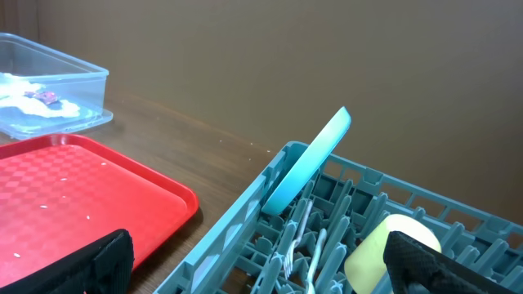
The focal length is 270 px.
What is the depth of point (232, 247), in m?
0.282
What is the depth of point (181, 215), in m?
0.371
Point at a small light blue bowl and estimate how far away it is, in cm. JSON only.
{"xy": [313, 158], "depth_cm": 29.5}
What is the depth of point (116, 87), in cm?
78.1
